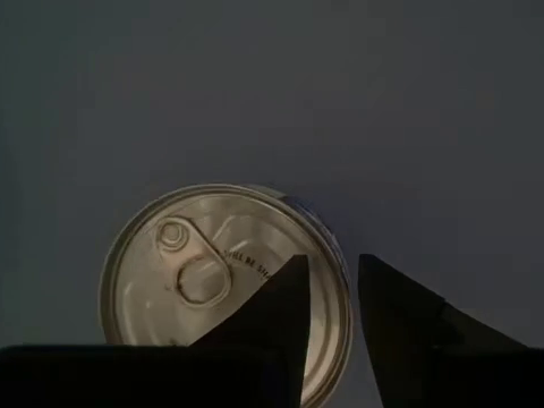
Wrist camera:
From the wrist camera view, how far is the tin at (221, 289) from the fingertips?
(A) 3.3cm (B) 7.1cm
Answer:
A
